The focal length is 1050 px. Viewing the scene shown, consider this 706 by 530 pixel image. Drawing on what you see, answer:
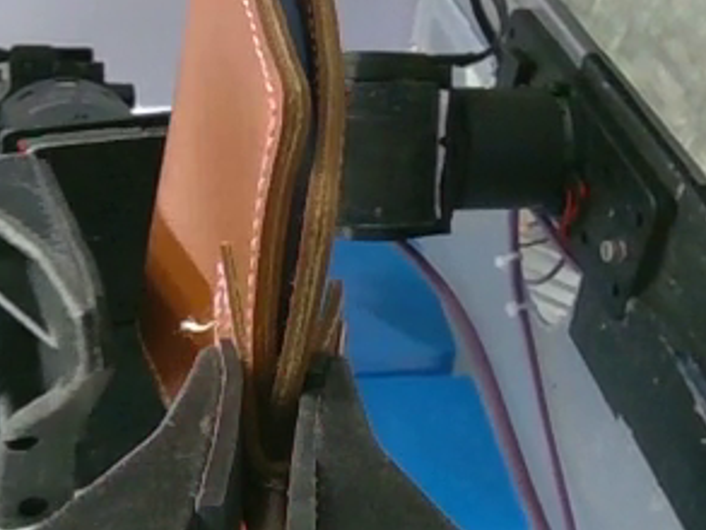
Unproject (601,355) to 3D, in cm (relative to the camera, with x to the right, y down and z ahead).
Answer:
(12.1, 4.4, 51.8)

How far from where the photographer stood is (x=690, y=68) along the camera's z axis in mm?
440

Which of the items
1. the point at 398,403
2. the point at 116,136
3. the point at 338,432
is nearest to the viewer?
the point at 338,432

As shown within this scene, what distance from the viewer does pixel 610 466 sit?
51.4 cm

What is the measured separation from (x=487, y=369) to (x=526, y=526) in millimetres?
100

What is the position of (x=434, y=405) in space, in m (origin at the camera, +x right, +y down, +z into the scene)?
(0.053, 0.092, 0.690)

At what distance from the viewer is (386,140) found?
479mm

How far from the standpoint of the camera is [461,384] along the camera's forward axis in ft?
2.322

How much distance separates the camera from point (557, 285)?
0.563 meters

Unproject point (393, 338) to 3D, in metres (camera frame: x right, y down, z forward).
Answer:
(0.028, 0.051, 0.732)

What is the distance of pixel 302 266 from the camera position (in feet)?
0.404

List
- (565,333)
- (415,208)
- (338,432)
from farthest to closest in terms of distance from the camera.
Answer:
(565,333) > (415,208) > (338,432)

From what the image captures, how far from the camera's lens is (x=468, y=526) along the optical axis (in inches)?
24.56

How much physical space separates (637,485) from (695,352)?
8.1 cm

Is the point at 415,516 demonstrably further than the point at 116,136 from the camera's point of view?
No

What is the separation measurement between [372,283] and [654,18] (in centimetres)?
34.3

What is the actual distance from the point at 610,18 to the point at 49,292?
0.364m

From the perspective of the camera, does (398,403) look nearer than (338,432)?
No

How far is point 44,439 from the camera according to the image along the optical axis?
9.52 inches

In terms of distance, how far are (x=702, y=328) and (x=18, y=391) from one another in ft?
0.952

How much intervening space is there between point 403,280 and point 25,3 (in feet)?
1.117

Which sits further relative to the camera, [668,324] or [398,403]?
[398,403]

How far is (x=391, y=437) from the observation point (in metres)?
0.666
